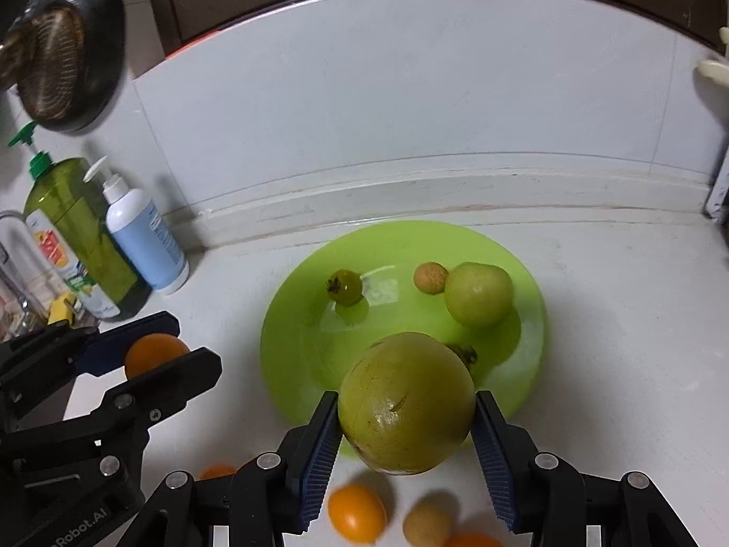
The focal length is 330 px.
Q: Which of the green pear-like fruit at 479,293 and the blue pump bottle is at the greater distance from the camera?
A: The blue pump bottle
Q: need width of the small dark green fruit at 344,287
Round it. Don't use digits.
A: Three centimetres
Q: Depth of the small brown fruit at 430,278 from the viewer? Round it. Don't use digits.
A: Twenty-five centimetres
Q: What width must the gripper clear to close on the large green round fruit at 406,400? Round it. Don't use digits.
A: Five centimetres
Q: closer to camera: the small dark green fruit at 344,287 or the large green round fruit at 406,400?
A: The large green round fruit
